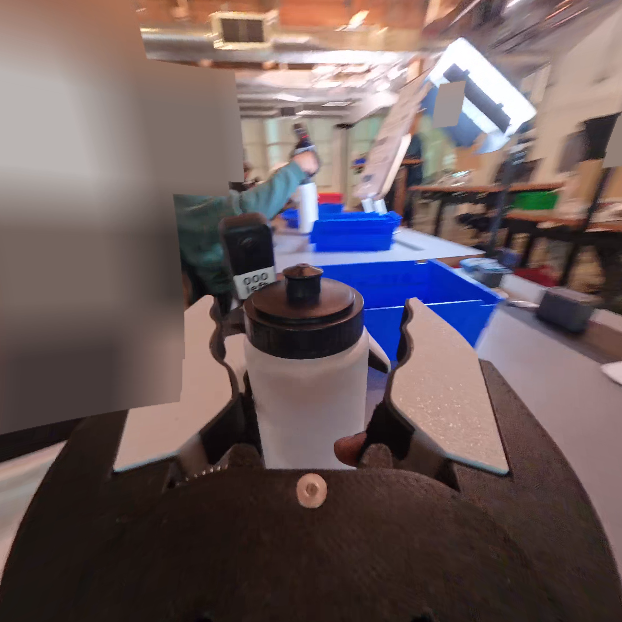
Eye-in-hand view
Query: Which has the lower depth value, pixel <586, 269> or pixel <405, 213>?
Result: pixel <586, 269>
Query: Which is the closer of the two, pixel <171, 28> or pixel <382, 414>?
Result: pixel <382, 414>
Query: What is the distance between the camera and pixel <611, 453>?
Result: 0.27 metres
Query: What's the depth of pixel <410, 225> in this frame?
Result: 4.69 metres
Query: Report the depth value at pixel <507, 58>.
Result: 3.94 metres
Query: Judging from the image, how far is pixel <611, 453> from pixel <171, 28>?
Result: 5.28 metres
